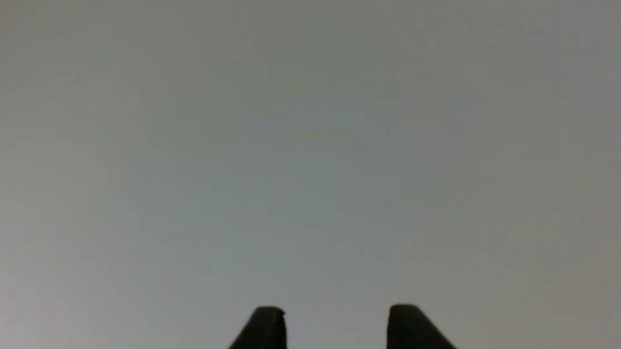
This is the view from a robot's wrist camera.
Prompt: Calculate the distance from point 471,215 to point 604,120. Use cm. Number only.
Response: 11.5

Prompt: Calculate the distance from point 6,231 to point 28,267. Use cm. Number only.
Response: 3.3

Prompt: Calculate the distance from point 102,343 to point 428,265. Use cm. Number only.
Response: 24.6

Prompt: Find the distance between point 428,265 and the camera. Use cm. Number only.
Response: 41.4

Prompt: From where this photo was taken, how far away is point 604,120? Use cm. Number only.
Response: 41.4

